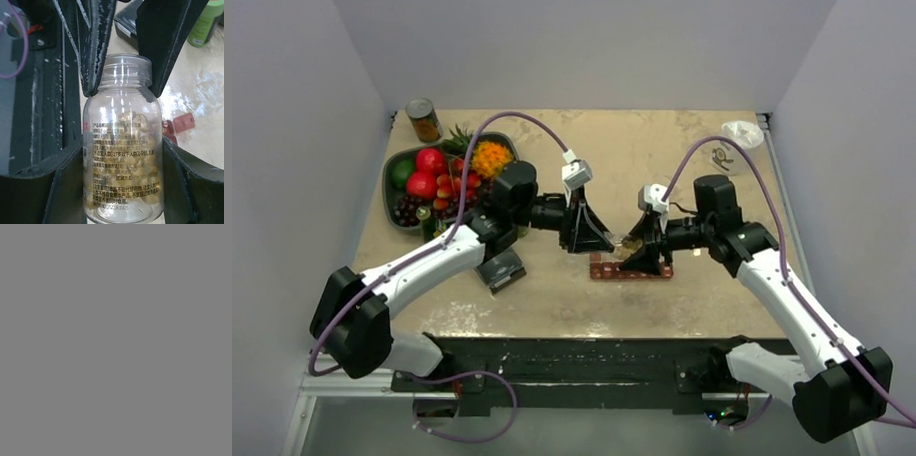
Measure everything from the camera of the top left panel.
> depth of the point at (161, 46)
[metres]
approximately 0.11 m
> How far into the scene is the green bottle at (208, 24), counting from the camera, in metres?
approximately 0.32 m
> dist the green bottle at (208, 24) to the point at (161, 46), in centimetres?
approximately 28 cm
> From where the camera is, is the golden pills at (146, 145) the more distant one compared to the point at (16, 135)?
no
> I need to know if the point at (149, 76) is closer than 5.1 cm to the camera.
no
